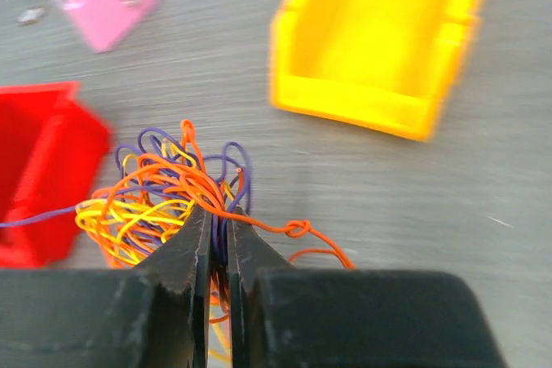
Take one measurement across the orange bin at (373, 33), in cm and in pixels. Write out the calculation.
Actual size ≈ 13.0 cm
Edge pixels: (275, 17), (460, 60)
Apparent size = √((460 − 275)² + (60 − 17)²) = 190 px
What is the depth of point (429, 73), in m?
0.222
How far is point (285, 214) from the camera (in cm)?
28.4
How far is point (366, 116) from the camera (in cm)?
25.6
